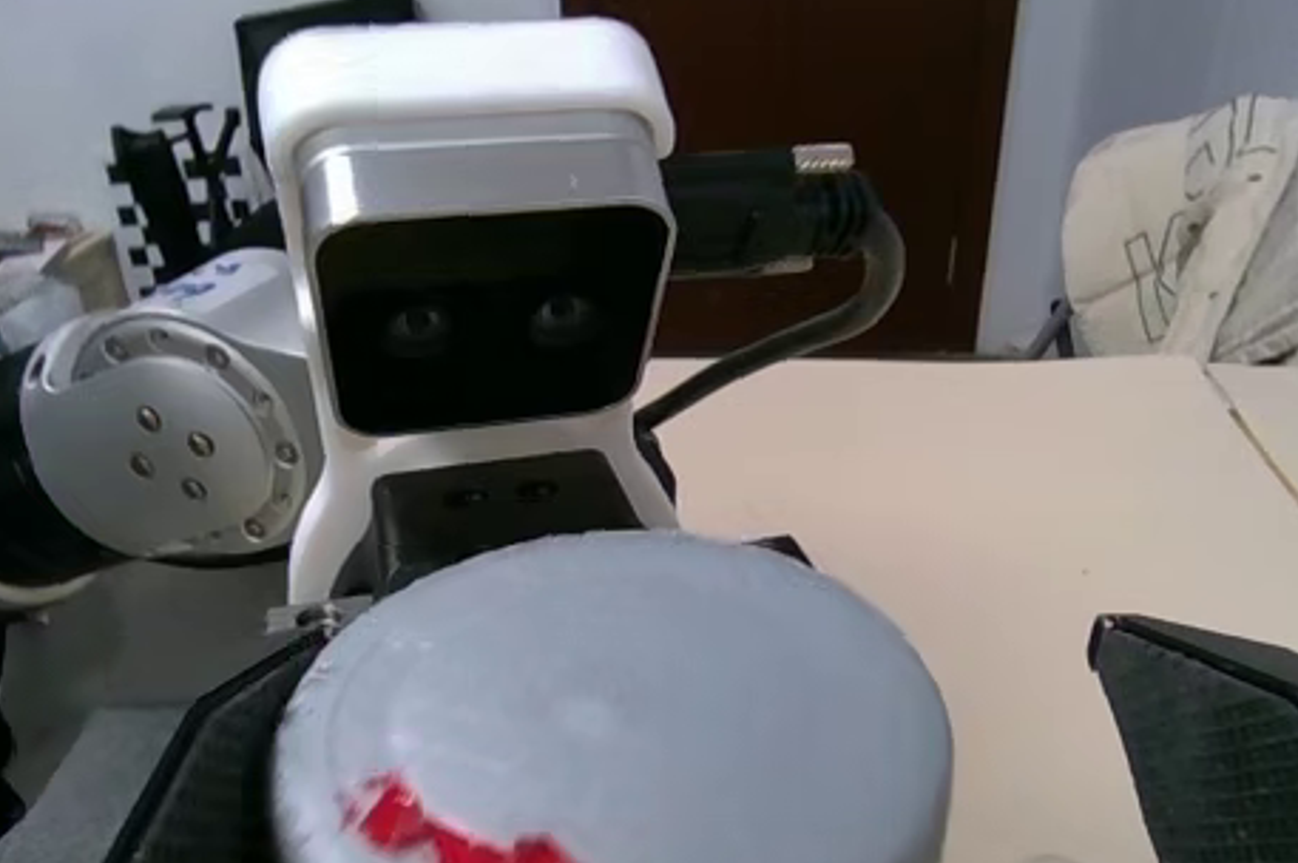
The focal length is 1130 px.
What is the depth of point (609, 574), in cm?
8.7
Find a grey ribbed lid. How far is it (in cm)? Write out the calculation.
Pixel: (671, 705)
Opposite edges: (276, 801), (947, 801)
Span in pixels = 947 - 276 = 671 px
Physical span: about 4.4 cm
Distance from the camera = focal length * physical span / span in pixels = 1130 * 4.4 / 671 = 7.4 cm
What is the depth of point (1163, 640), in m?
0.09
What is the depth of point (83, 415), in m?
0.23
